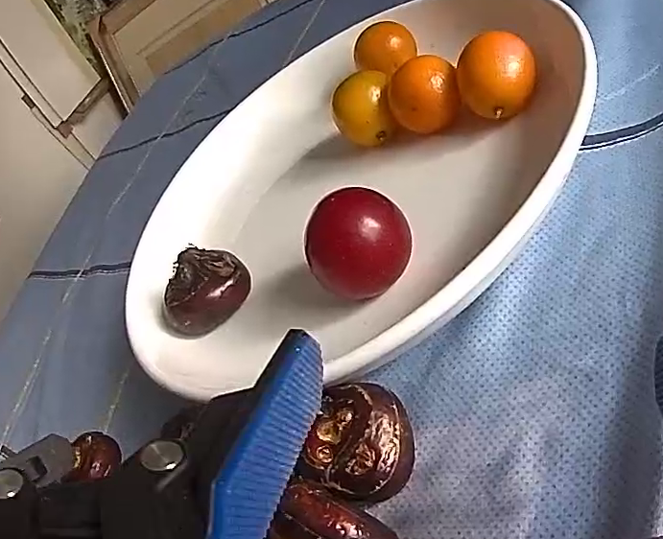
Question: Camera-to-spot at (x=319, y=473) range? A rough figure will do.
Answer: 18 cm

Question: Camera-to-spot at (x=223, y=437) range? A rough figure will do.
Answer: 9 cm

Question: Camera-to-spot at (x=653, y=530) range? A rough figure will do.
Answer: 12 cm

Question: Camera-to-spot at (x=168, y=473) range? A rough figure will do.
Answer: 8 cm

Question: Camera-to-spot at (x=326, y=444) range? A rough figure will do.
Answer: 19 cm

